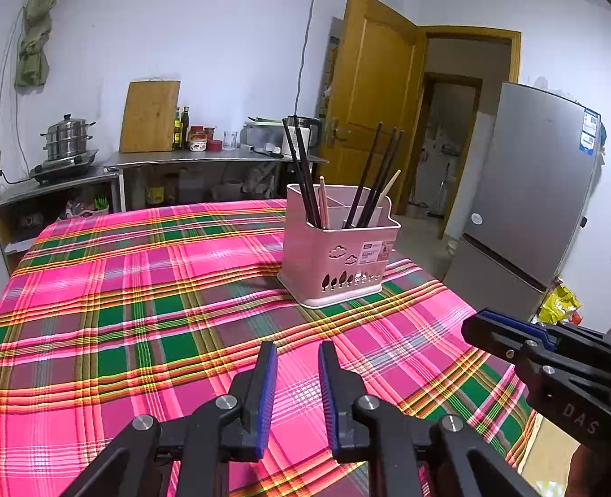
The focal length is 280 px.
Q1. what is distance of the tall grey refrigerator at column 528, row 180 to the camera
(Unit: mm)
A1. It's about 823 millimeters away.

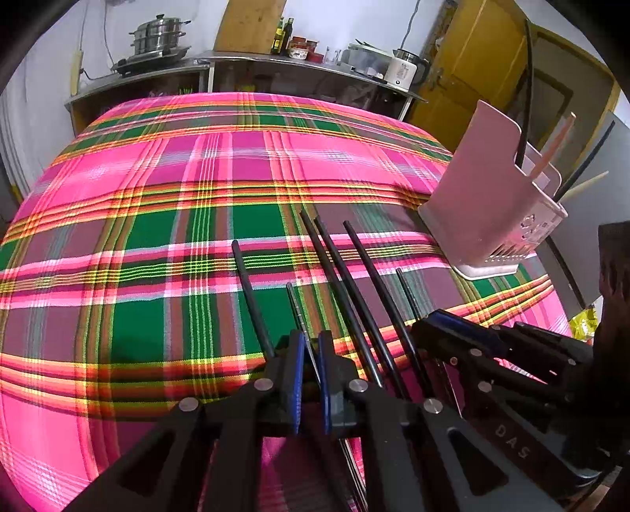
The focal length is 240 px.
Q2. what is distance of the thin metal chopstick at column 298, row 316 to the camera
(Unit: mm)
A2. It's about 137 millimeters away.

